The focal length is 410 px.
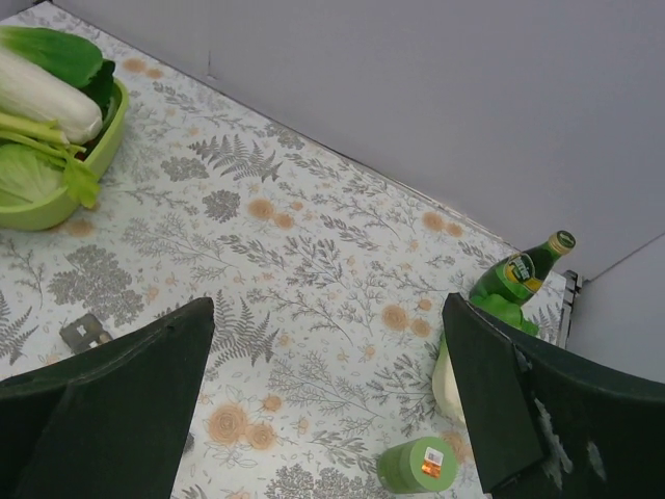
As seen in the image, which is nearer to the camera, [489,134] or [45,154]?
[45,154]

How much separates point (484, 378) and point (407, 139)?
0.614m

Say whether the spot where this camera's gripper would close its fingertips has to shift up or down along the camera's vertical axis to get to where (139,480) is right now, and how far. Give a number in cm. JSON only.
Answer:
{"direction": "down", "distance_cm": 3.3}

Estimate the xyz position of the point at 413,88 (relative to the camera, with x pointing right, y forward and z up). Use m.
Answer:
(0.120, 0.611, 0.248)

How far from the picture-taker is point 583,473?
0.221ft

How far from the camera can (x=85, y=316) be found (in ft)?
1.563

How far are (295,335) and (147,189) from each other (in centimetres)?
31.4

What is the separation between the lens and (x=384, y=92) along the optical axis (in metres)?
0.633

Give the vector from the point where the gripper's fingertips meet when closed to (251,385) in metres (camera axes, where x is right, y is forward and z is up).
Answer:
(-0.098, 0.350, -0.142)

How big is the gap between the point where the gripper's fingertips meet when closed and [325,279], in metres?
0.450

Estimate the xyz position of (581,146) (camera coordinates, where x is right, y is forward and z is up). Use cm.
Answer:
(34.5, 56.2, 15.0)

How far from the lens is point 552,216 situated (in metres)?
0.660

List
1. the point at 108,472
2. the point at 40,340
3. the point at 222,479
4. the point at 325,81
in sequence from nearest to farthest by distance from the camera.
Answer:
1. the point at 108,472
2. the point at 222,479
3. the point at 40,340
4. the point at 325,81

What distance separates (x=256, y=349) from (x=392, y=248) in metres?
0.268

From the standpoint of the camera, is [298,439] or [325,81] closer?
[298,439]

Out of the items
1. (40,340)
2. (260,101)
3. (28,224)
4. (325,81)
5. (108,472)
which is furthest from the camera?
(260,101)

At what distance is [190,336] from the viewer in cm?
12.5

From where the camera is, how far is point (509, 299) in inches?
21.77

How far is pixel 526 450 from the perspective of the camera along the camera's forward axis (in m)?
0.086

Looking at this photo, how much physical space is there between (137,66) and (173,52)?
0.069 m

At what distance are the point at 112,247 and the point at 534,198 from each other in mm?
636

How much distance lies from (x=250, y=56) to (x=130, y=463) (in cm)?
72.2

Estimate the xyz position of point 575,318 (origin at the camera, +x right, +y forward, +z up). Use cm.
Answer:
(41.0, 68.6, -10.9)

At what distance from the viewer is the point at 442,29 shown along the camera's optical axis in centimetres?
53.3

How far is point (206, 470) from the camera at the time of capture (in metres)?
0.443

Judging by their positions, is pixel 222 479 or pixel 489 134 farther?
pixel 489 134

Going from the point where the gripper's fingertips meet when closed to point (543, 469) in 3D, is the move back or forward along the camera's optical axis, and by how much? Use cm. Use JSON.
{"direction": "back", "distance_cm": 7.0}
